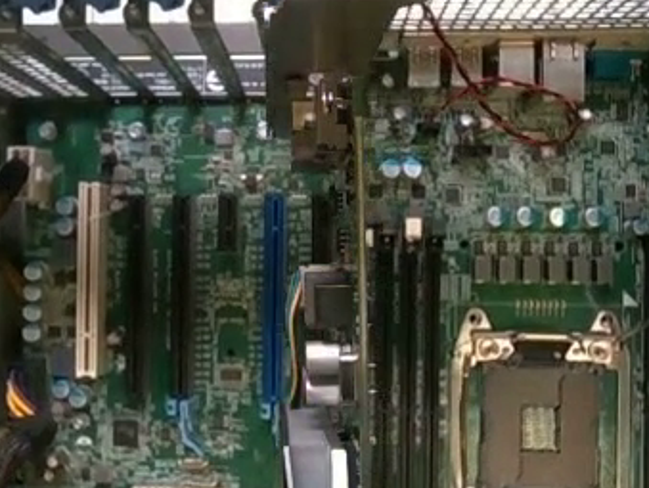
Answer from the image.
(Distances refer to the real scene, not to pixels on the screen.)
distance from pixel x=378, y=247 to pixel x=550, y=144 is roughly 86 millimeters
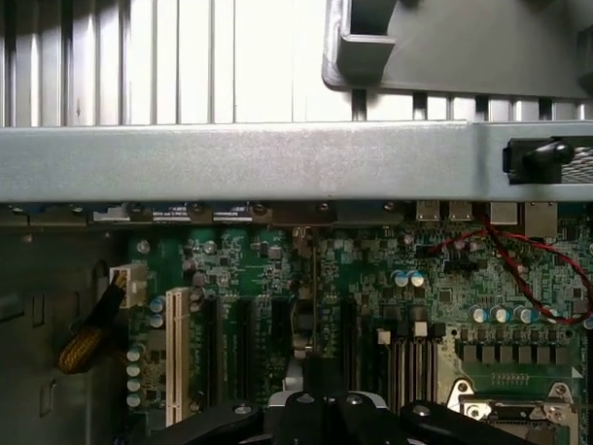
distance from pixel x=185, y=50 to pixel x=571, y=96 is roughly 251 millimeters
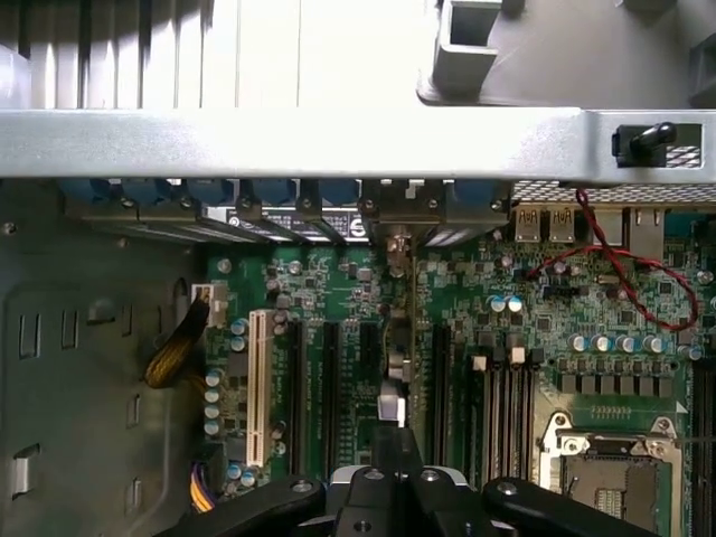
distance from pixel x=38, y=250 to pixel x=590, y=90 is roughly 289 millimeters
